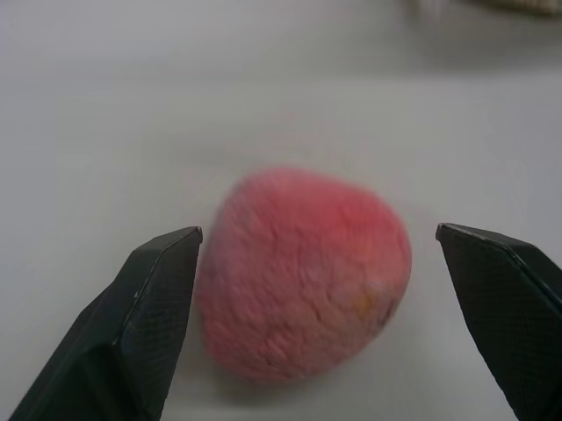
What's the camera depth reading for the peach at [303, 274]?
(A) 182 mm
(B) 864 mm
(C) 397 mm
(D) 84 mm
(D) 84 mm

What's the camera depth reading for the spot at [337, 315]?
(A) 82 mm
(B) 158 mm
(A) 82 mm

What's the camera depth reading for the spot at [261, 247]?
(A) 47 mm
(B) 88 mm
(B) 88 mm

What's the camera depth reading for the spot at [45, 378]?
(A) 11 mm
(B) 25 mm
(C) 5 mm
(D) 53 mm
(D) 53 mm

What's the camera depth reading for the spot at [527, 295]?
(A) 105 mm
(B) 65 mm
(B) 65 mm

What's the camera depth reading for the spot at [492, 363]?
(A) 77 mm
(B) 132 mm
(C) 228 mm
(A) 77 mm

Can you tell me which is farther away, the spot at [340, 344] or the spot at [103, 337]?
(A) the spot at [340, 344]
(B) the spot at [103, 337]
(A) the spot at [340, 344]

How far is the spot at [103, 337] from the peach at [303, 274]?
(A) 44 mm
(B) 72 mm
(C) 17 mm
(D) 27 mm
(A) 44 mm

